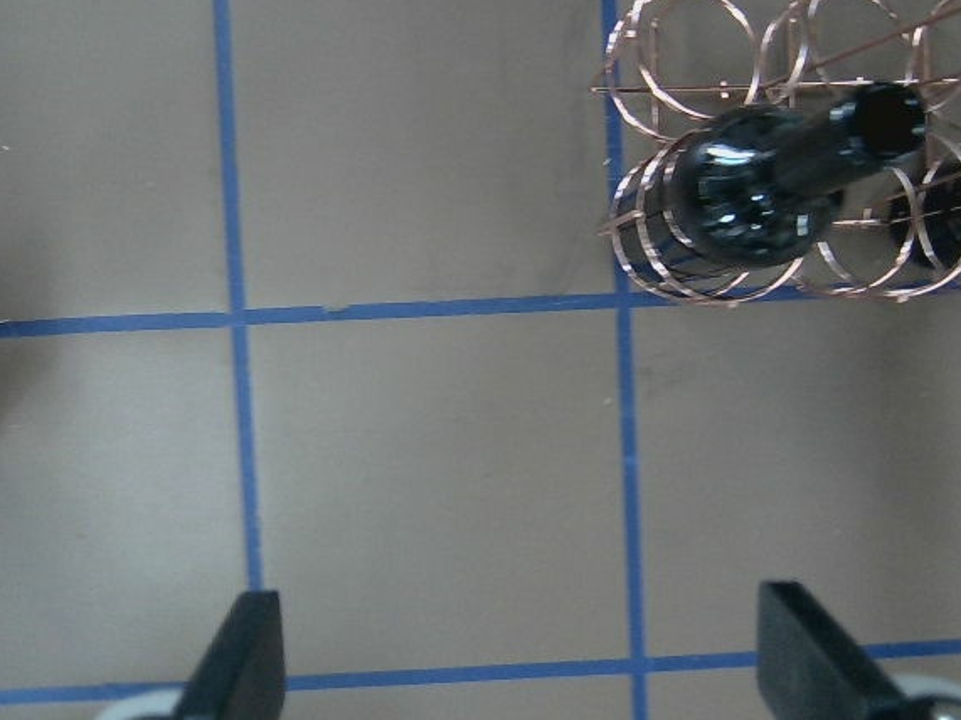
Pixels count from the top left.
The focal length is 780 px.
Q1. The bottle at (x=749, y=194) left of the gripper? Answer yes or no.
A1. no

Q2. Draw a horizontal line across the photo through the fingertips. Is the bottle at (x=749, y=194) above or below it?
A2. above

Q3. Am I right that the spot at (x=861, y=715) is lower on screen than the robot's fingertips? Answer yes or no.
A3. yes

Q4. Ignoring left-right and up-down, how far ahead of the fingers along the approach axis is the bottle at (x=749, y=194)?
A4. approximately 16.6cm

